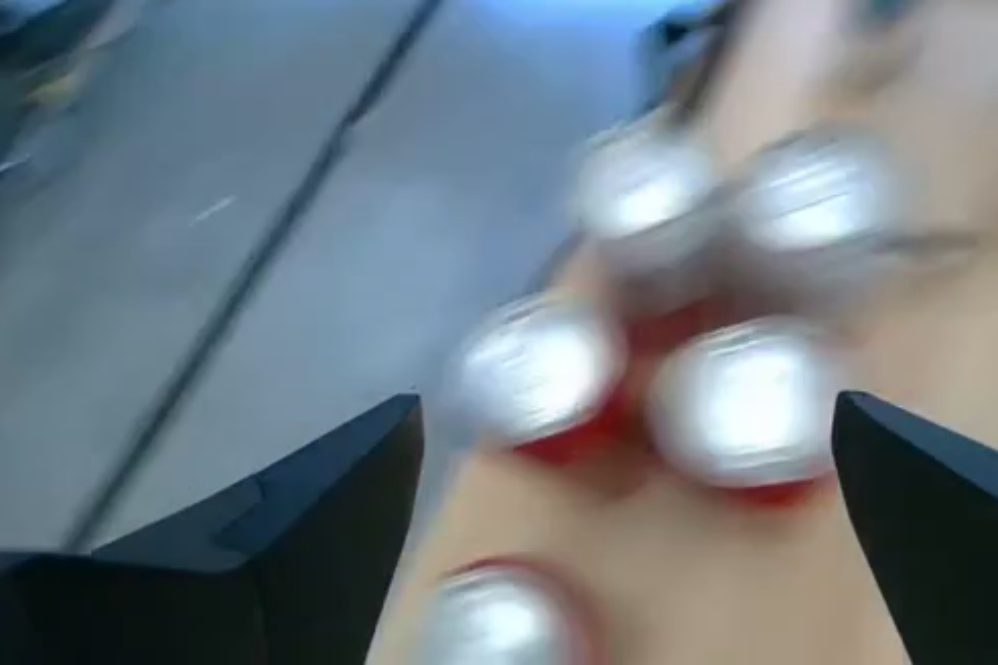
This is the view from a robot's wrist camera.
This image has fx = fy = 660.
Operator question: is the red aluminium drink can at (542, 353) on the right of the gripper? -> no
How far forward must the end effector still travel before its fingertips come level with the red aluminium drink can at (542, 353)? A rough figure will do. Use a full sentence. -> Counting only the direction the gripper points, the red aluminium drink can at (542, 353) is ahead of the jaw tips by 0.11 m.
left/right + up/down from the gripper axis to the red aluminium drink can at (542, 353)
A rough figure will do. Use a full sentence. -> The in-plane displacement from the gripper axis to the red aluminium drink can at (542, 353) amounts to 0.01 m to the left and 0.04 m down.
